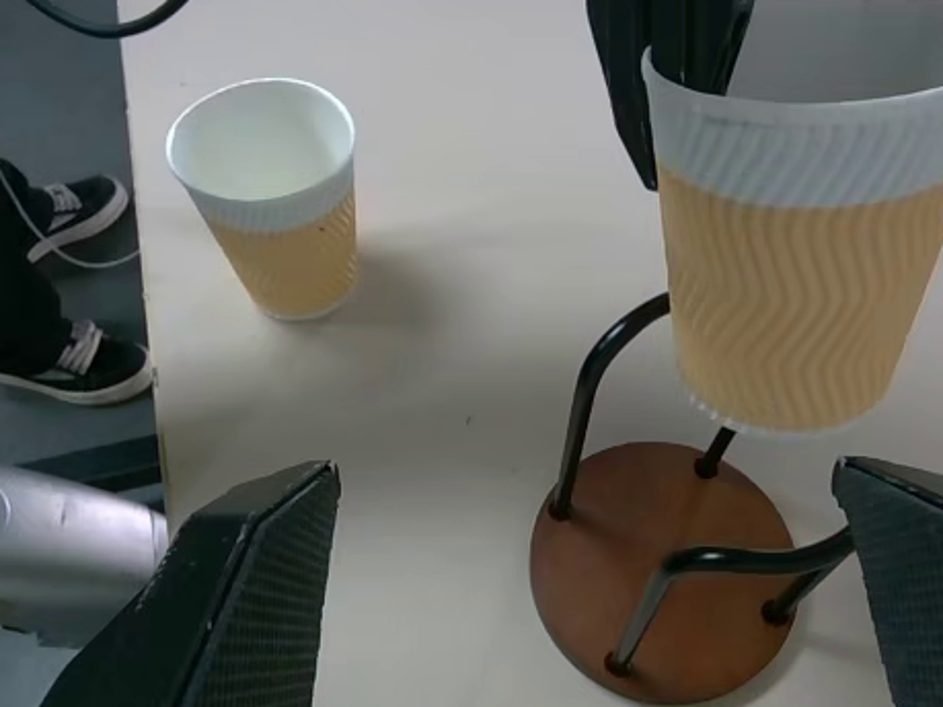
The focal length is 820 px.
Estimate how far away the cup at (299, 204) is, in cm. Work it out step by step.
Actual span ≈ 10.0 cm
Edges: (226, 86), (351, 288)
Span in the image = sqrt((351 - 226)^2 + (288 - 86)^2) = 238 px
Distance from the camera = focal length * actual span / span in the image = 820 * 10.0 / 238 = 34.5 cm
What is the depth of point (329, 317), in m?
0.381
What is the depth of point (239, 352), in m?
0.371
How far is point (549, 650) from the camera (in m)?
0.303
